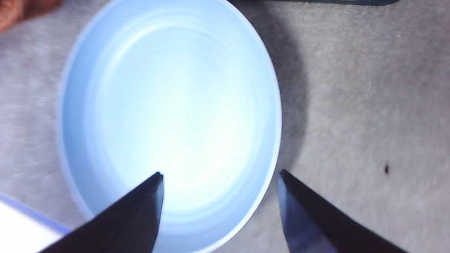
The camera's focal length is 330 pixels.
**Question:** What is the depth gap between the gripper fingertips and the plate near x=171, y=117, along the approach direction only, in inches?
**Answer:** 5.5 inches

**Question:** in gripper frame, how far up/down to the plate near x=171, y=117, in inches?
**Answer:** Down 1.4 inches

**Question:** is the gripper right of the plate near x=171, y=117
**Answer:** Yep

